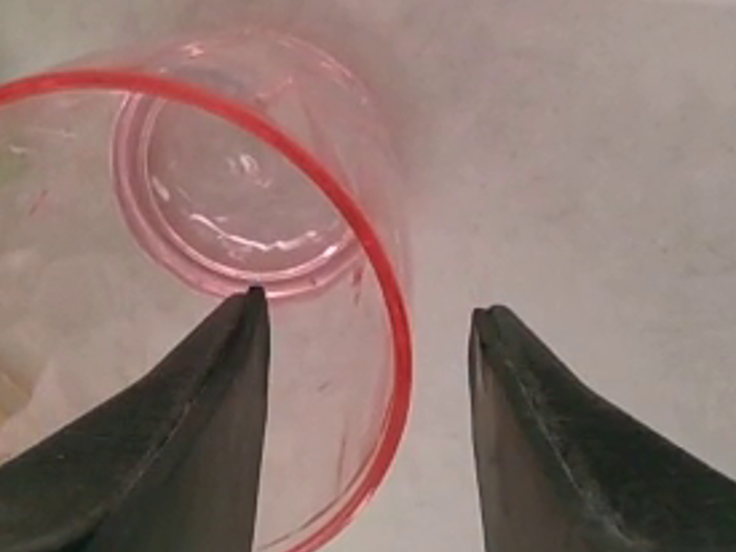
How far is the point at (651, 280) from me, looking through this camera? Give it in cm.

23.5 cm

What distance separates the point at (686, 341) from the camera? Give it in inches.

9.5 in

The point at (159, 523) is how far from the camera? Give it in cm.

7.8 cm

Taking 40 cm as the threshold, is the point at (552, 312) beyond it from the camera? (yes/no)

no

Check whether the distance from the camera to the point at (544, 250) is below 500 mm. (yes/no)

yes

